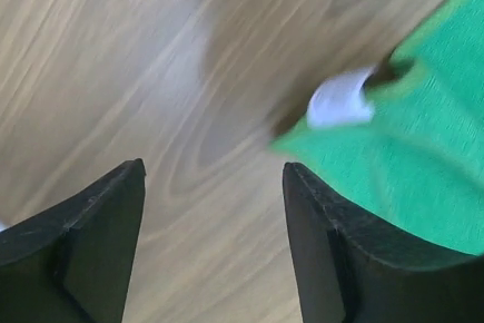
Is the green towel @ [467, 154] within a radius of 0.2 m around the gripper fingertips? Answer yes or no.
Yes
